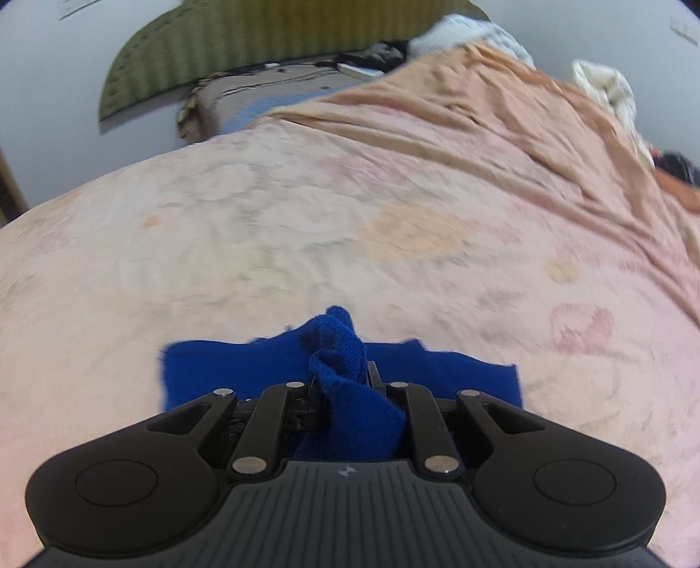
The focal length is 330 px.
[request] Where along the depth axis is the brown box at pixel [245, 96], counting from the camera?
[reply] 74.8 cm
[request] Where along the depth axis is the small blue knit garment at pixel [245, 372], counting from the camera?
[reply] 19.4 cm
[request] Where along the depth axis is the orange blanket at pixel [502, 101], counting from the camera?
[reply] 44.8 cm
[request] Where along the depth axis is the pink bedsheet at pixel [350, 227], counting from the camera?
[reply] 31.6 cm
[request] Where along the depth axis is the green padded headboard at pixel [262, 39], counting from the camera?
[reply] 95.5 cm
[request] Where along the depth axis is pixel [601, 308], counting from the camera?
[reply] 24.1 cm
